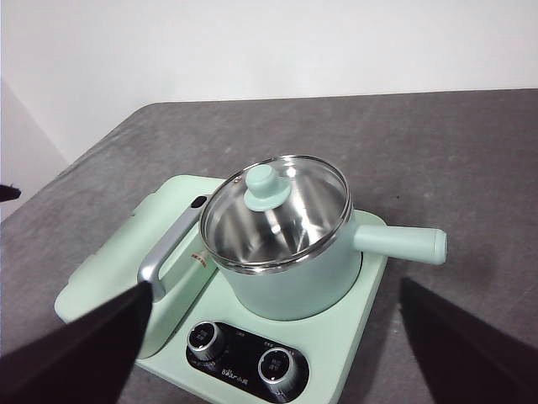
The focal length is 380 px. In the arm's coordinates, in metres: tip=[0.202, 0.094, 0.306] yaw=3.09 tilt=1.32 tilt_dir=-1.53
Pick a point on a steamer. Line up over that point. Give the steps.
Steamer: at (294, 282)
Where the gripper would land: below the picture
Error right in the picture ≈ -0.037 m
Error up in the picture ≈ 0.151 m
Picture right, in the arm's axes = (cos(yaw), sin(yaw)) = (cos(3.09), sin(3.09)) = (-0.999, 0.052)
Picture up, in the arm's axes = (-sin(yaw), cos(yaw)) = (-0.052, -0.999)
Move = error right * picture right + error up * picture up = -0.037 * (-0.999, 0.052) + 0.151 * (-0.052, -0.999) = (0.029, -0.153) m
New position = tip + move = (0.202, 0.094) + (0.029, -0.153) = (0.231, -0.059) m
Distance to move = sqrt(0.029^2 + (-0.153)^2) = 0.156 m
Already lined up (within 0.02 m)? 0.156 >= 0.02, so no
